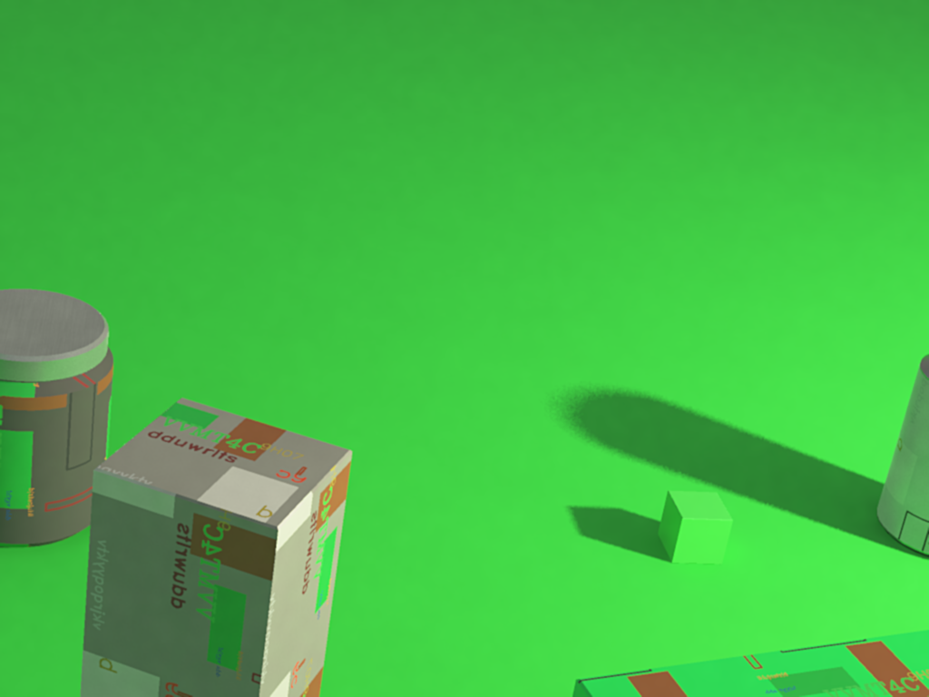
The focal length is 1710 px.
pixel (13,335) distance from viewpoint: 34 inches.
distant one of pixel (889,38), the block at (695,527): Pixel (889,38).
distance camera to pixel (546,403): 44 inches.
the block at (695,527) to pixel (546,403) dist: 8 inches.
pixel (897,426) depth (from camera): 46 inches.
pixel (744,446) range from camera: 44 inches.
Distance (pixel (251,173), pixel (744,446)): 20 inches.
